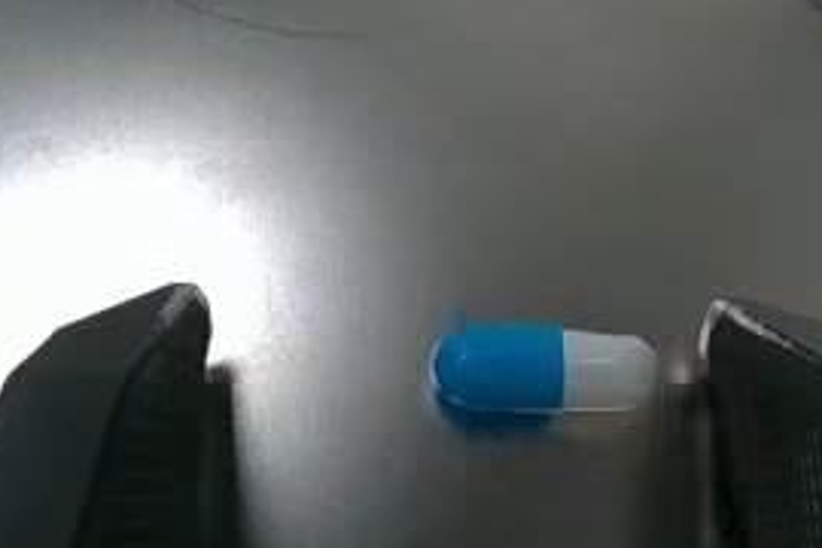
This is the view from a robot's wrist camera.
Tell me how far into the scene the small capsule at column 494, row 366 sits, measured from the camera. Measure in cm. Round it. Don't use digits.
ten centimetres
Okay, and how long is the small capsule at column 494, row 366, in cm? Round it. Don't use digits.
two centimetres
